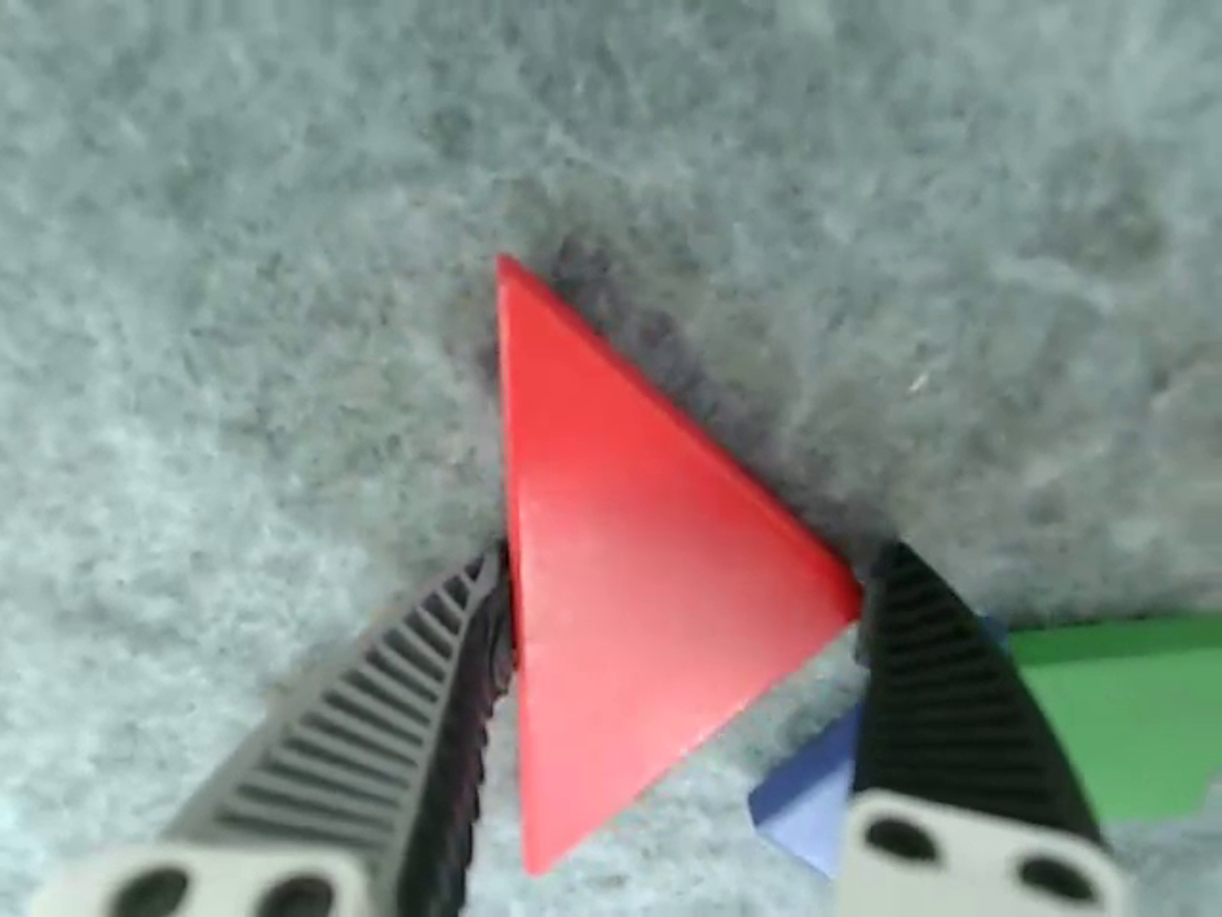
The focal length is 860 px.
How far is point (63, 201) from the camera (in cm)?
9.2
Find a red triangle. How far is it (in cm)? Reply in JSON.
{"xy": [676, 593], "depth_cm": 11.2}
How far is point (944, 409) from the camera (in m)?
0.11
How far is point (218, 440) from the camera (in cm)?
10.6
